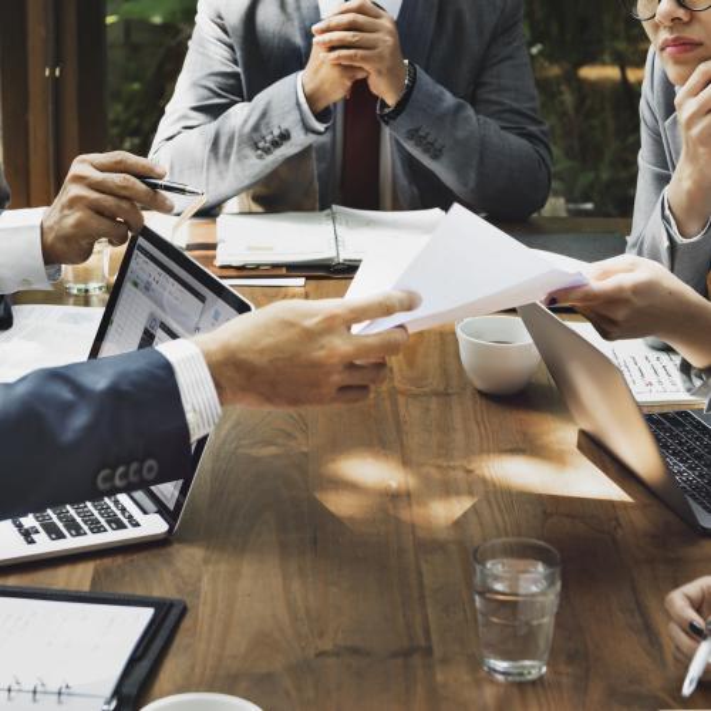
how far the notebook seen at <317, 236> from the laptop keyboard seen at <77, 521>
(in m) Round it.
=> The 3D distance between the notebook seen at <317, 236> and the laptop keyboard seen at <77, 521> comes to 1.0 m.
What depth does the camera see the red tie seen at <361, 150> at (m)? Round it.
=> In this image, the depth of the red tie seen at <361, 150> is roughly 3.2 m.
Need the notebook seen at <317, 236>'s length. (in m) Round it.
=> In real life, the notebook seen at <317, 236> is about 0.3 m long.
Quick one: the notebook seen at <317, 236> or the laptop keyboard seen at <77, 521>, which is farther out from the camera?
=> From the camera's viewpoint, the farther of the laptop keyboard seen at <77, 521> and the notebook seen at <317, 236> is the notebook.
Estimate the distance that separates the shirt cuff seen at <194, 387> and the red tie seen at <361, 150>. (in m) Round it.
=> The vector from the shirt cuff seen at <194, 387> to the red tie seen at <361, 150> has a length of 1.4 m.
